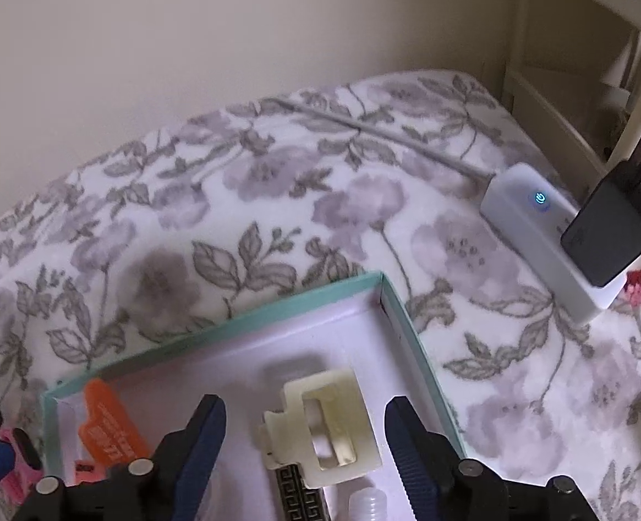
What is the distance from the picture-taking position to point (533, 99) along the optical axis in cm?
31.7

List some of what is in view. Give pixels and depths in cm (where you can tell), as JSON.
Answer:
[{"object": "shallow teal-rimmed box", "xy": [214, 324]}, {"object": "black adapter", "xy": [615, 233]}, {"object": "patterned clip", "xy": [305, 514], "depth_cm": 12.3}, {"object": "white power strip", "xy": [544, 244], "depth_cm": 18.2}]

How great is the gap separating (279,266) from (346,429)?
11.6cm

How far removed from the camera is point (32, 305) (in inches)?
8.98

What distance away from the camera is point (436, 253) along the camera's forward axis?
0.694ft

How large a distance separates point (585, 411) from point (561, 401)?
21 millimetres

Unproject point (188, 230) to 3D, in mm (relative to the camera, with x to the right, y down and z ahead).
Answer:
(-99, -25, 243)

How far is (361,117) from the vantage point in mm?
297

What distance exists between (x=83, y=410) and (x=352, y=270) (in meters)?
0.207

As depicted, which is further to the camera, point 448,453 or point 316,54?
point 316,54

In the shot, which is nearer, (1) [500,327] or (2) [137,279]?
(1) [500,327]

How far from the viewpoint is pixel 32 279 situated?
0.802 feet

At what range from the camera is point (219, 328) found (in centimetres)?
16.8

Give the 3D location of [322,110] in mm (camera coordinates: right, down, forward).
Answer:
(4, -146, 305)

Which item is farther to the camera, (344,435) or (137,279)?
(137,279)

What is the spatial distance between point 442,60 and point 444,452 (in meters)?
0.423

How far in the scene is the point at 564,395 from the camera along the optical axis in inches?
6.01

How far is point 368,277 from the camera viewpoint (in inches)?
6.78
